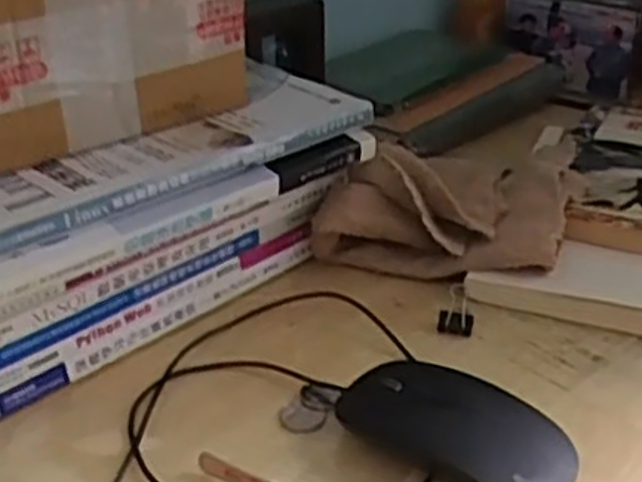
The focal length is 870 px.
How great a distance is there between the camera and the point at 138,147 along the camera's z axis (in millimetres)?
460

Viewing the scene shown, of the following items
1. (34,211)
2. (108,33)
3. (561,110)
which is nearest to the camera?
(34,211)

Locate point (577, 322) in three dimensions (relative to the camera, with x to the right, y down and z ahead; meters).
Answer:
(0.146, 0.046, 0.494)

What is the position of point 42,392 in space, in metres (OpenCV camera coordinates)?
(-0.136, 0.074, 0.438)

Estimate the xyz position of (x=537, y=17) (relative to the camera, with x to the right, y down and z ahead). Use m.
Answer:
(0.201, -0.208, 0.797)

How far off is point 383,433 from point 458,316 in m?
0.116

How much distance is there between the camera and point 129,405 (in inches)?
17.13

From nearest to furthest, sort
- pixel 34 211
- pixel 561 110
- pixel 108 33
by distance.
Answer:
pixel 34 211 < pixel 108 33 < pixel 561 110

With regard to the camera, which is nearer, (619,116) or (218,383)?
(218,383)

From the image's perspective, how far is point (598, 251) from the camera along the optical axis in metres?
0.541

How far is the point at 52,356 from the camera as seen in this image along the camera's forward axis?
0.437m

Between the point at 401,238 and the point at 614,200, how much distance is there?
0.147 metres

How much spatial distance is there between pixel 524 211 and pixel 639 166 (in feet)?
0.402

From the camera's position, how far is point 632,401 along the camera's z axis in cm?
43.8

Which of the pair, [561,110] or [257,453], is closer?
[257,453]

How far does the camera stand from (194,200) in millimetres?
441

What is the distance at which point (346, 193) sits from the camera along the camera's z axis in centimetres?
53.4

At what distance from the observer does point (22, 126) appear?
0.430 meters

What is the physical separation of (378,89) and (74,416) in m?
0.366

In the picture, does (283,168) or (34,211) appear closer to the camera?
(34,211)

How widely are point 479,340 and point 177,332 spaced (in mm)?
165

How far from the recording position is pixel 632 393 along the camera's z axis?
0.442m

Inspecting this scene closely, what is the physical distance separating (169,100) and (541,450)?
264 millimetres
